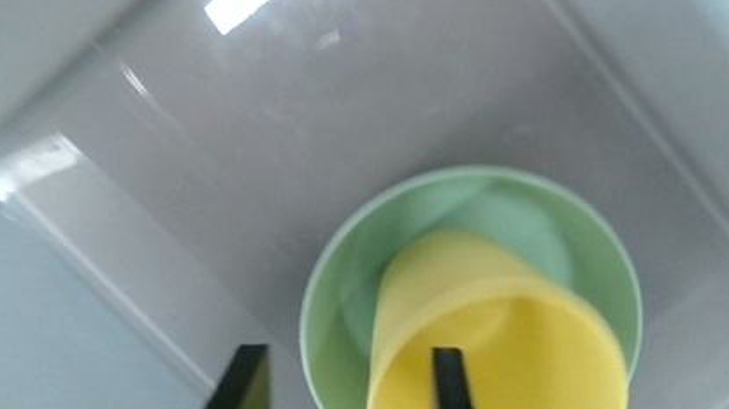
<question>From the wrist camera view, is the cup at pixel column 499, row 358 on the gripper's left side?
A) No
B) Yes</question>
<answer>A</answer>
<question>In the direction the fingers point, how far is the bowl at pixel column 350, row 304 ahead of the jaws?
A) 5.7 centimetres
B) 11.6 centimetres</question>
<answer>B</answer>
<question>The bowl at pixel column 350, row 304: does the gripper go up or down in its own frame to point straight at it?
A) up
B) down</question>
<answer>B</answer>
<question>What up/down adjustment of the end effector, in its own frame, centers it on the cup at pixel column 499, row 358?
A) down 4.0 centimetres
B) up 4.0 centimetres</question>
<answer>A</answer>
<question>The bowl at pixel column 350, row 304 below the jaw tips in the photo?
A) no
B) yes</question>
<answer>A</answer>
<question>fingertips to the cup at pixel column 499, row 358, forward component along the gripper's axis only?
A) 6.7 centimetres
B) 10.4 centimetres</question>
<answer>B</answer>
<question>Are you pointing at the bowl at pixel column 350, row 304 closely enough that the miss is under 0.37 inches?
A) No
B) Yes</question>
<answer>A</answer>
